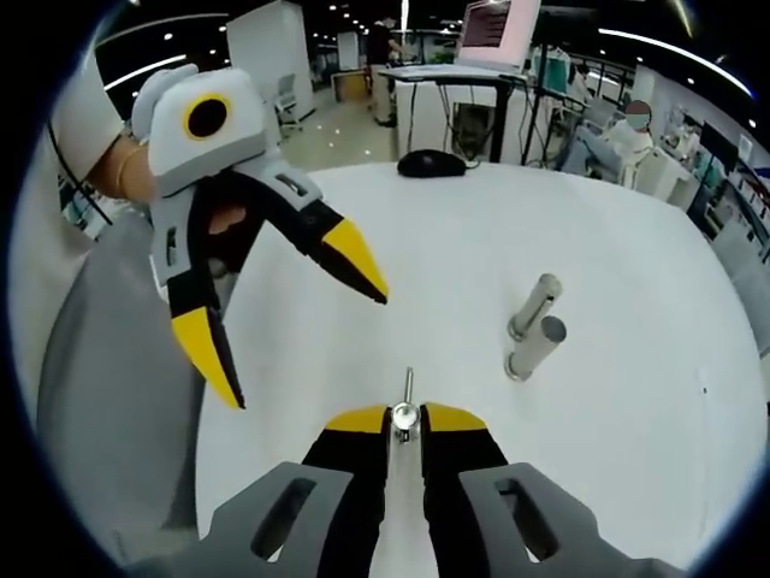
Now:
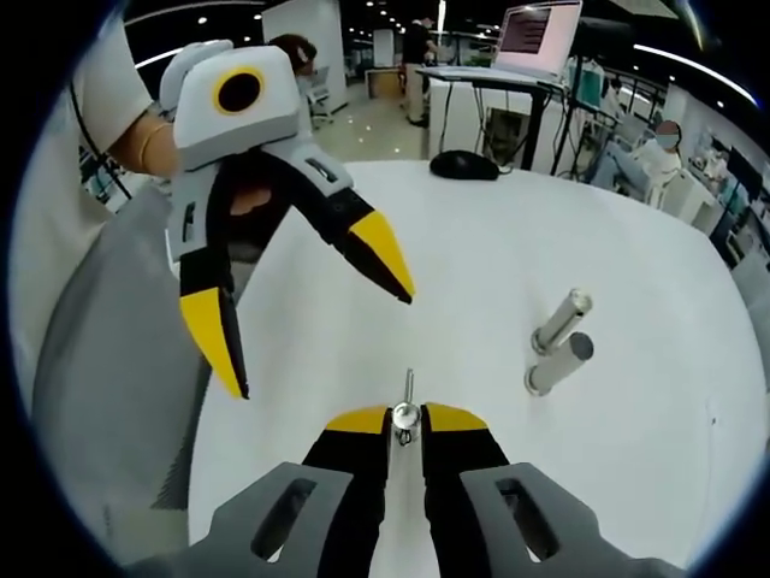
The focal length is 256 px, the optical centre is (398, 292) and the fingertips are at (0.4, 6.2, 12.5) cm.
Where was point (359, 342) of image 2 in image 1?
[344, 345]
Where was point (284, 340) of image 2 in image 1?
[272, 349]
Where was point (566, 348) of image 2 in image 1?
[539, 333]
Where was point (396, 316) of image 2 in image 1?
[376, 317]
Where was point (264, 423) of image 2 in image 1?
[262, 429]
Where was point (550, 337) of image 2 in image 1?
[526, 323]
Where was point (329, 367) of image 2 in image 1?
[318, 372]
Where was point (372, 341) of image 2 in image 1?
[357, 343]
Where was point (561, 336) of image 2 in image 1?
[535, 321]
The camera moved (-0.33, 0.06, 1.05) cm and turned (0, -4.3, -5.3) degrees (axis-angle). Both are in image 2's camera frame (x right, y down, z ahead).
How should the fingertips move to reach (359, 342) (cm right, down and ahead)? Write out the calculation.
Match in image 1: (344, 345)
Lens distortion: small
Without the rotation = (344, 345) rotated by (0, 4.3, 5.3) degrees = (359, 340)
Parallax in y = 340 - 342 = -2 px, too small to triangulate
Depth by eye: about 19.9 cm
Right of the camera = (x - centre x) * depth / focal length = (359 - 398) * 19.9 / 256 = -3.0 cm
Down from the camera = (y - centre y) * depth / focal length = (342 - 292) * 19.9 / 256 = 3.9 cm
Offset = (right, down, depth) - fingertips = (-3.0, 3.9, 19.9) - (0.4, 6.2, 12.5) = (-3.4, -2.3, 7.4) cm
Is that point where the fingertips would close? no
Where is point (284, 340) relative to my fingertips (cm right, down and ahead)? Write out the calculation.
Match in image 1: (272, 349)
Lens distortion: small
Without the rotation = (272, 349) rotated by (0, 4.3, 5.3) degrees = (291, 336)
Parallax in x = 291 - 284 = 7 px, too small to triangulate
Depth by eye: about 20.1 cm
Right of the camera: about -9.7 cm
Down from the camera: about 4.1 cm
Offset = (right, down, depth) - fingertips = (-9.7, 4.1, 20.1) - (0.4, 6.2, 12.5) = (-10.1, -2.1, 7.6) cm
Is that point where the fingertips would close? no
